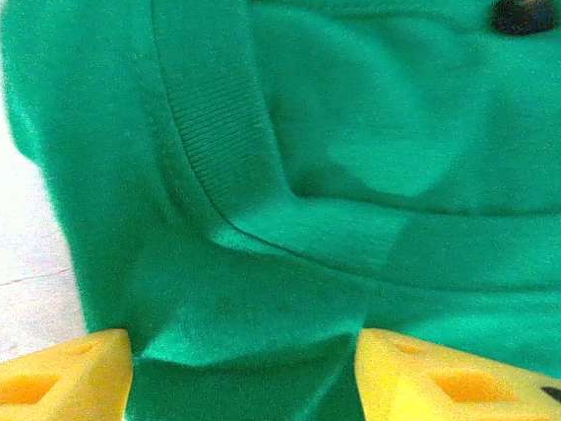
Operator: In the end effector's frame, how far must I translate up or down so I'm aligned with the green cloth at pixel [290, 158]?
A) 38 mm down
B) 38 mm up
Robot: B) 38 mm up
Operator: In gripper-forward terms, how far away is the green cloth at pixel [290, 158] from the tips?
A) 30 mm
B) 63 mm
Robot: A) 30 mm
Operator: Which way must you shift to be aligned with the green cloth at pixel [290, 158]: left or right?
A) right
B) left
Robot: A) right
